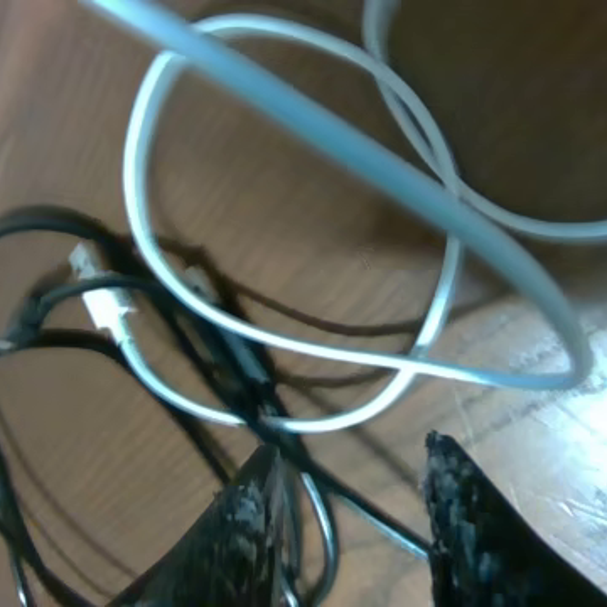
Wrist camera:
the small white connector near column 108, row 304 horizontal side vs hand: Left
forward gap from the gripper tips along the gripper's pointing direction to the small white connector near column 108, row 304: 3.5 inches
